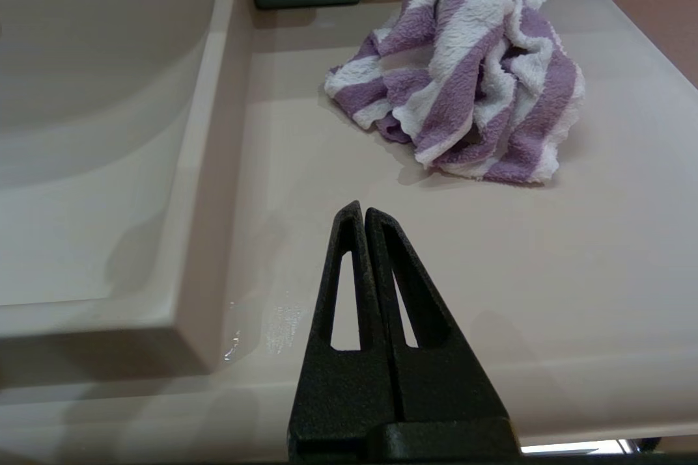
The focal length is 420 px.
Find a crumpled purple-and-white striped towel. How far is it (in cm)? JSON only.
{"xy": [465, 97], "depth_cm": 24.1}
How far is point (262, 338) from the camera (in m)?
0.225
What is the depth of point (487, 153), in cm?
26.3
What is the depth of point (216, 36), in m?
0.310
